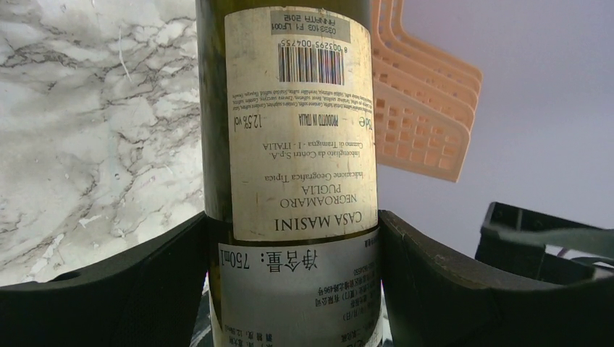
Question: Relative to point [331, 103], how far back does point [180, 199] sit?
Answer: 0.245 metres farther.

Question: Point [449, 296] or point [172, 293]: which one is nearer the camera?
Answer: Point [449, 296], by the look of it.

Question: Which of these is closer to the viewer: point [45, 44] or point [143, 323]?
Answer: Point [143, 323] is closer.

Question: Say the depth of point [432, 311].
Answer: Estimated at 0.079 metres.

Question: Based on this photo, what's the distance between point [143, 323] and point [180, 199]?
Answer: About 0.292 metres.

Question: Point [45, 44] from point [172, 293], distance?
Answer: About 0.213 metres, straight-line.

Question: Give the 3D distance separating point [449, 296] and point [331, 103].
Answer: ~0.068 metres

